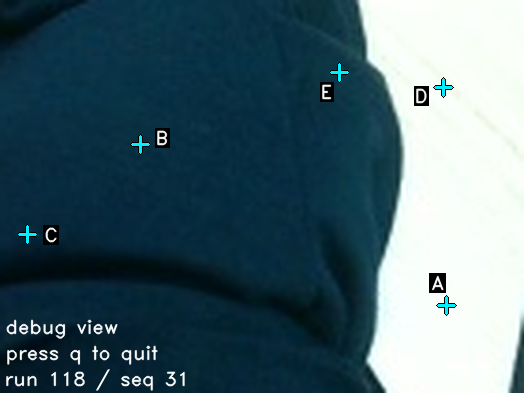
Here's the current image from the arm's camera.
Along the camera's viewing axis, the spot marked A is 21.6 centimetres out.
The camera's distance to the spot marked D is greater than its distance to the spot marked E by 13.0 centimetres.
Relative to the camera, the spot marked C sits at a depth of 9.3 centimetres.
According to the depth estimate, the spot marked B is 11.4 centimetres from the camera.
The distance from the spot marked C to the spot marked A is 14.4 centimetres.
